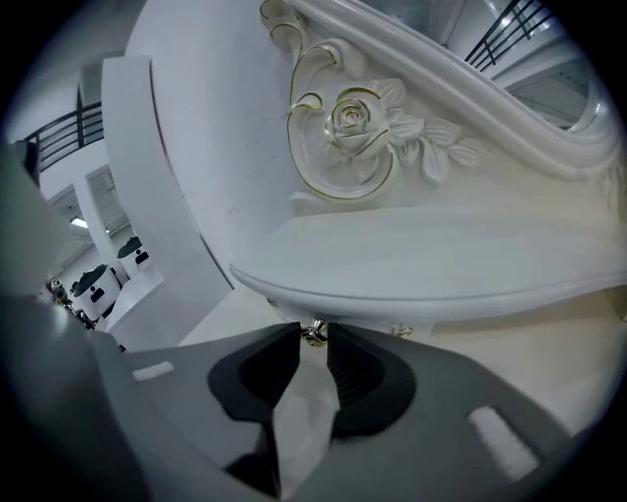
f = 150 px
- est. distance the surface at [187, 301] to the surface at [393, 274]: 33 inches
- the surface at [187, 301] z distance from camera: 22 inches
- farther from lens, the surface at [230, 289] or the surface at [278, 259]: The surface at [230, 289]
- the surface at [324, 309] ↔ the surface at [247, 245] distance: 17 inches
